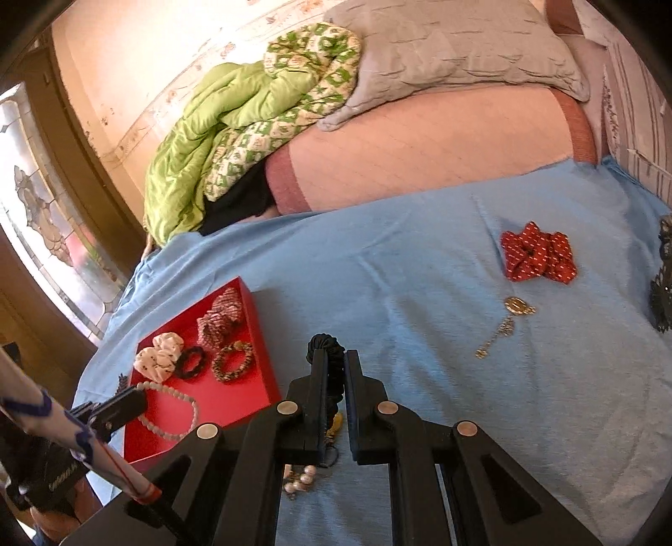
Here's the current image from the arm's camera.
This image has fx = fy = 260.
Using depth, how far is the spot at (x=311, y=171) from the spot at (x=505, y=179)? 40.0 centimeters
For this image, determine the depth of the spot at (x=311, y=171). 50.8 centimeters
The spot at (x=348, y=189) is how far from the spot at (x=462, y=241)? 28.7 centimeters
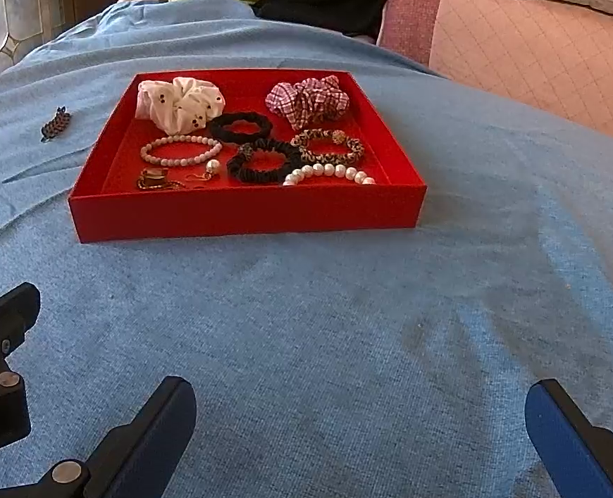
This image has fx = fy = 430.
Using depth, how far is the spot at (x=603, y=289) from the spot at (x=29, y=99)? 62.9 centimeters
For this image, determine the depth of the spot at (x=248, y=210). 27.1 centimeters
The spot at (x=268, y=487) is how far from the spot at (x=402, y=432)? 6.4 centimeters
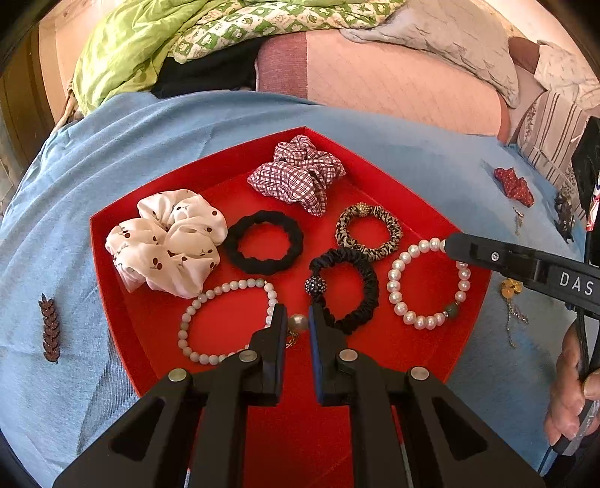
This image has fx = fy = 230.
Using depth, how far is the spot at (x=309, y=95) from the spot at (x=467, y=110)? 45.0 centimeters
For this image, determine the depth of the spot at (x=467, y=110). 41.8 centimeters
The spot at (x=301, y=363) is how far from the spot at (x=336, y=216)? 12.3 centimeters
